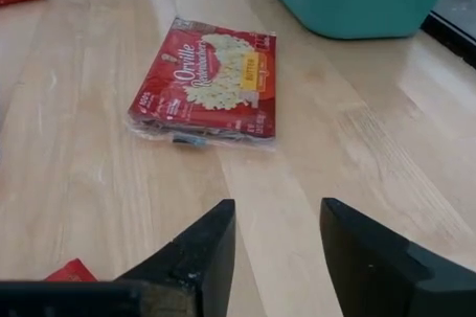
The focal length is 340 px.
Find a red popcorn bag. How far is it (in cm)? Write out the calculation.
Pixel: (204, 103)
Opposite edges: (147, 75), (274, 97)
Span in the image = sqrt((274 - 147)^2 + (97 - 75)^2) = 129 px
Actual span ≈ 10.3 cm
Depth = focal length * actual span / span in the image = 340 * 10.3 / 129 = 27.1 cm
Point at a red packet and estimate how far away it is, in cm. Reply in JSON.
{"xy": [73, 272], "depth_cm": 15.6}
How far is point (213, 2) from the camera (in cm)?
41.8
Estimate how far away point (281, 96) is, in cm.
28.8
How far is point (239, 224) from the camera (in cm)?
19.3
